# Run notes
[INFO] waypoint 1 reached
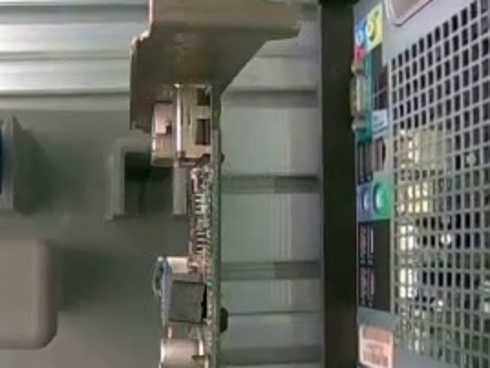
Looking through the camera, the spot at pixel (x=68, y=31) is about 334 mm away.
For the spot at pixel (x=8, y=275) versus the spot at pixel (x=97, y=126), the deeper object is the spot at pixel (x=97, y=126).
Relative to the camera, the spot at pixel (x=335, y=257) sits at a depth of 326 mm.
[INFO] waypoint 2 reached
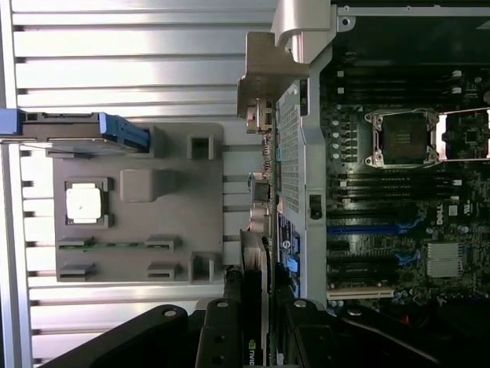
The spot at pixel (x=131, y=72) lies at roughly 401 mm from the camera.
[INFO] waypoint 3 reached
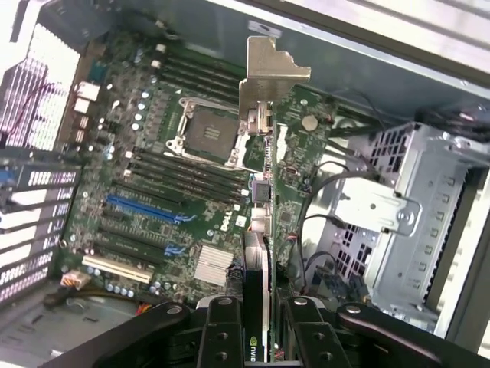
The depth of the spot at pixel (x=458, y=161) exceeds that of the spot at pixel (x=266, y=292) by 174 mm.
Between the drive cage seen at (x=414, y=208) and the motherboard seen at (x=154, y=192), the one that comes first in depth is the drive cage.
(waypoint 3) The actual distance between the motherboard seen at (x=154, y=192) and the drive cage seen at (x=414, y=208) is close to 298 mm.
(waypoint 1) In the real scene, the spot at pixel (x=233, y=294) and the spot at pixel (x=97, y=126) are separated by 98 mm, point to point.
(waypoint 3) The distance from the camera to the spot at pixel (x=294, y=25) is 233 mm.
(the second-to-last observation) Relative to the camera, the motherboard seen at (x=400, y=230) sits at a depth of 397 mm.
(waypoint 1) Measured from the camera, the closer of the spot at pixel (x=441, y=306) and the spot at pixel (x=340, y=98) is the spot at pixel (x=441, y=306).
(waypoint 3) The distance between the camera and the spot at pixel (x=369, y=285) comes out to 315 mm.
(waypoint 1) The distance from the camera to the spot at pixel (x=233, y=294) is 335 mm.
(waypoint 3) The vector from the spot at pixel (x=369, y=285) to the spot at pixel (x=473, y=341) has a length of 93 mm.
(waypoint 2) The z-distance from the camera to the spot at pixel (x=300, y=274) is 262 mm.
